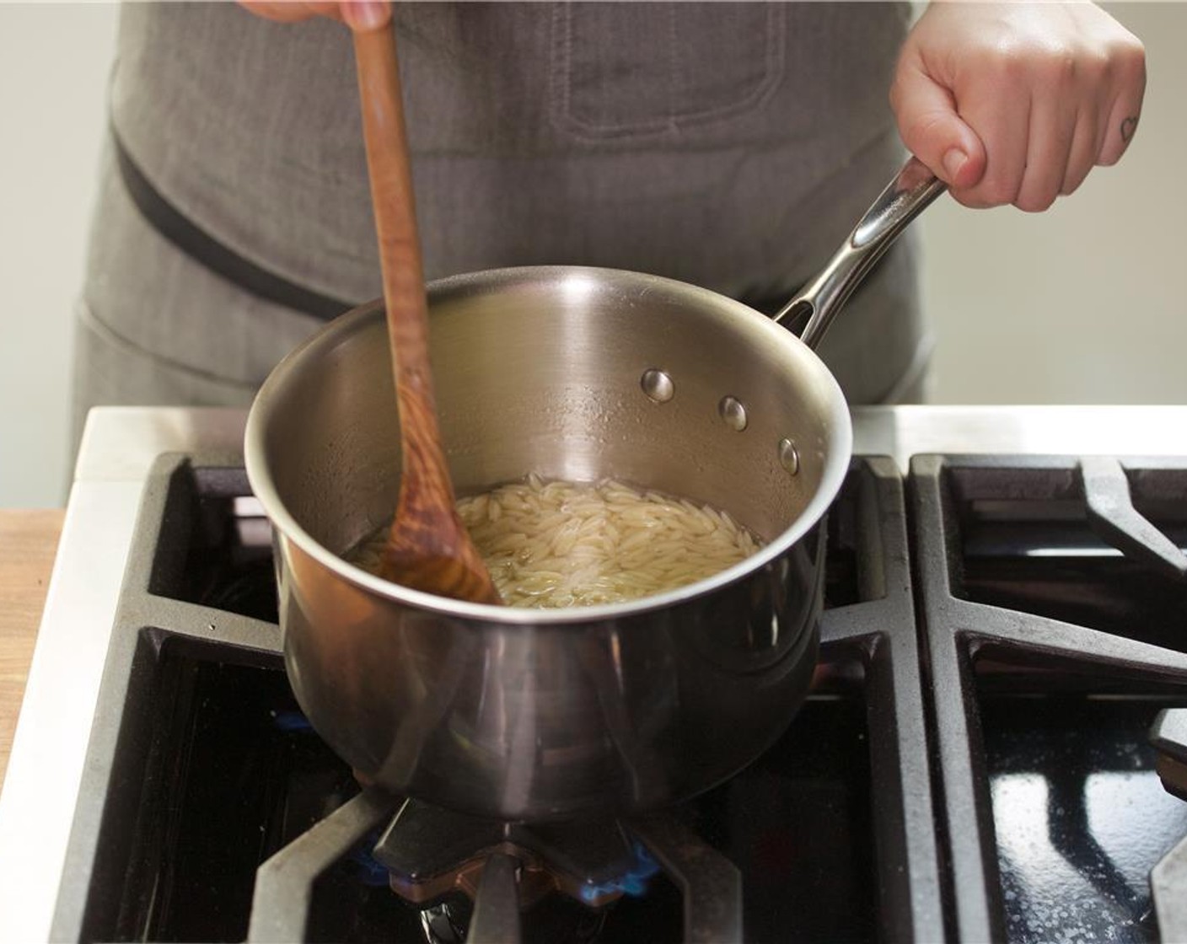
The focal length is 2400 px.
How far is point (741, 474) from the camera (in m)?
0.914
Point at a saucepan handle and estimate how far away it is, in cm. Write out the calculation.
Location: (861, 252)
Opposite edges: (794, 328), (927, 168)
Apparent size = √((927 − 794)² + (328 − 168)²) = 208 px
Actual size ≈ 7.8 cm
Depth = focal length × actual size ÷ apparent size = 2400 × 7.8 ÷ 208 = 90.0 cm
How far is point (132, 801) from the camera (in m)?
0.795
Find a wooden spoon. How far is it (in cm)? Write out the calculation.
Location: (425, 468)
Opposite edges: (373, 31), (439, 592)
Apparent size = √((439 − 373)² + (592 − 31)²) = 565 px
Actual size ≈ 18.6 cm
Depth = focal length × actual size ÷ apparent size = 2400 × 18.6 ÷ 565 = 79.0 cm
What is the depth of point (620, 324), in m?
0.881
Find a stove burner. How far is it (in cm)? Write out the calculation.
Location: (532, 848)
Opposite edges: (375, 848), (657, 867)
Apparent size = √((657 − 375)² + (867 − 848)²) = 283 px
Actual size ≈ 9.4 cm
Depth = focal length × actual size ÷ apparent size = 2400 × 9.4 ÷ 283 = 79.7 cm
